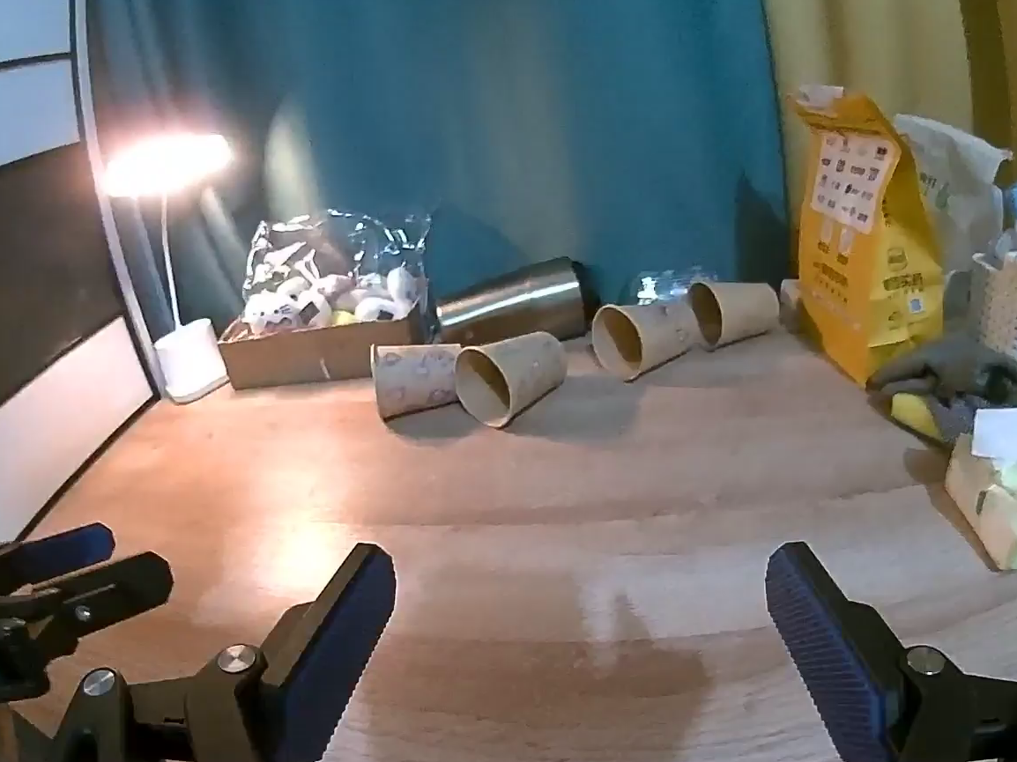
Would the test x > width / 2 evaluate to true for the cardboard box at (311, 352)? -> no
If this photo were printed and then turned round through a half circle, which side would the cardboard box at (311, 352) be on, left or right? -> right
